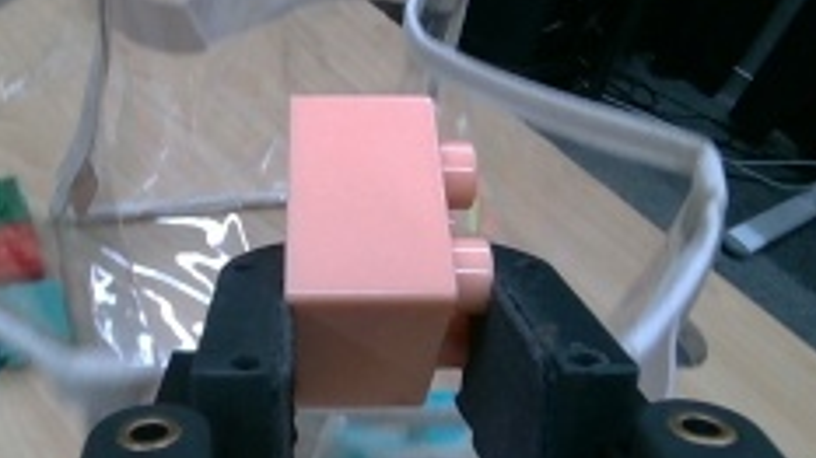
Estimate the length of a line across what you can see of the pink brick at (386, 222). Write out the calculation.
Real size ≈ 4.1 cm
Endpoints: (386, 96), (386, 403)
Size in the image = 403 - 96 = 307 px
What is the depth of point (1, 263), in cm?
36.1
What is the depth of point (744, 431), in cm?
6.8
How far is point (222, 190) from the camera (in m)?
0.461
